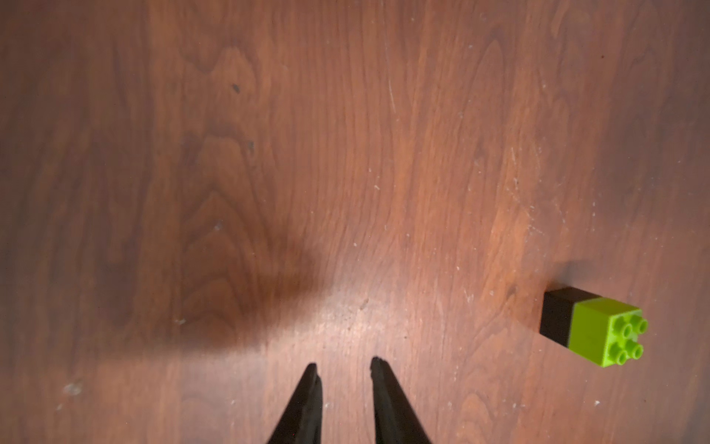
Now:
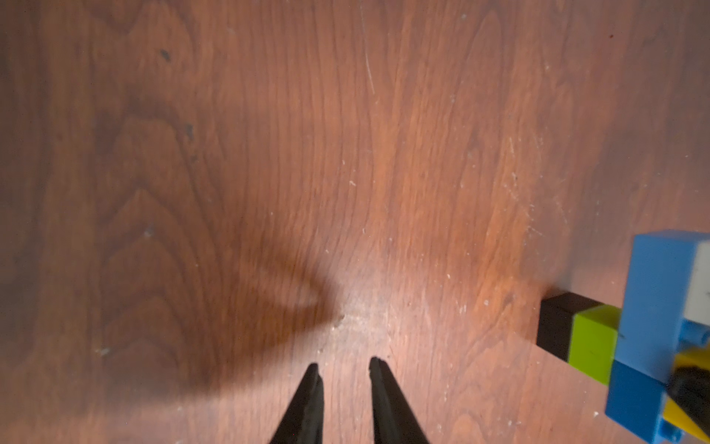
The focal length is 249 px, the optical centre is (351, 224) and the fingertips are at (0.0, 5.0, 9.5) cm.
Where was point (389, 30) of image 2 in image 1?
[408, 61]
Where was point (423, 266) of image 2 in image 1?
[435, 258]
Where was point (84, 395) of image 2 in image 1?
[165, 356]
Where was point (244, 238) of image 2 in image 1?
[289, 232]
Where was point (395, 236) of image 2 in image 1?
[412, 232]
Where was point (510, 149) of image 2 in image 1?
[511, 157]
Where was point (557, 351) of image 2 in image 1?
[558, 337]
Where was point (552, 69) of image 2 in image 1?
[548, 87]
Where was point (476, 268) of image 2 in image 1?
[482, 261]
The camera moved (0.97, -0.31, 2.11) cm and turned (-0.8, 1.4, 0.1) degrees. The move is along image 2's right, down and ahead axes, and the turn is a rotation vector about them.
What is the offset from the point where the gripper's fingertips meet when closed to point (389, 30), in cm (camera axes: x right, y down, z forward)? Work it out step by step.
Match in image 1: (408, 61)
Lens distortion: small
With the camera's turn undone = (408, 61) rotated by (0.8, -1.4, -0.1) degrees = (402, 57)
Disparity in y = 57 - 30 = 27 px
Pixels from centre = 57 - 224 = -167 px
Depth = (focal length × move down - pixels from centre × move ahead) / disparity = (249 × (-0.31) - (-167) × 2.11) / 27 = (-77.19 - (-352.37)) / 27 = 275.18 / 27 = 10.2 cm
Right of the camera ≈ 1.6 cm
Down from the camera ≈ -7.5 cm
From the fingertips = (right, down, depth) - fingertips = (1.6, -7.5, 10.2) - (0.0, 5.0, 9.5) = (1.6, -12.5, 0.7) cm
If I closed now, would that point be between the fingertips? no
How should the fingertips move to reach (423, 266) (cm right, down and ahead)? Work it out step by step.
Match in image 1: (435, 258)
Lens distortion: small
With the camera's turn undone = (435, 258) rotated by (0.8, -1.4, -0.1) degrees = (428, 254)
Disparity in y = 254 - 266 = -12 px
Pixels from centre = 254 - 224 = 30 px
Depth = (focal length × move down - pixels from centre × move ahead) / disparity = (249 × (-0.31) - 30 × 2.11) / (-12) = (-77.19 - 63.3) / (-12) = -140.49 / (-12) = 11.7 cm
Right of the camera ≈ 3.4 cm
Down from the camera ≈ 1.8 cm
From the fingertips = (right, down, depth) - fingertips = (3.4, 1.8, 11.7) - (0.0, 5.0, 9.5) = (3.4, -3.2, 2.2) cm
If I closed now, would that point be between the fingertips? no
